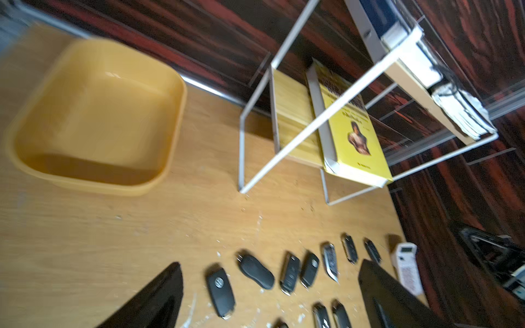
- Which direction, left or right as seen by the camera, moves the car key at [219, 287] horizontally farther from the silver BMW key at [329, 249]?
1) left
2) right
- 1)
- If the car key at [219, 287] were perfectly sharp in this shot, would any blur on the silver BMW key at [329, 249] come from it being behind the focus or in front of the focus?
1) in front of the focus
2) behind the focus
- 2)
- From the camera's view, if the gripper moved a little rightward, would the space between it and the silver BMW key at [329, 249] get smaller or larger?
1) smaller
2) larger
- 1)
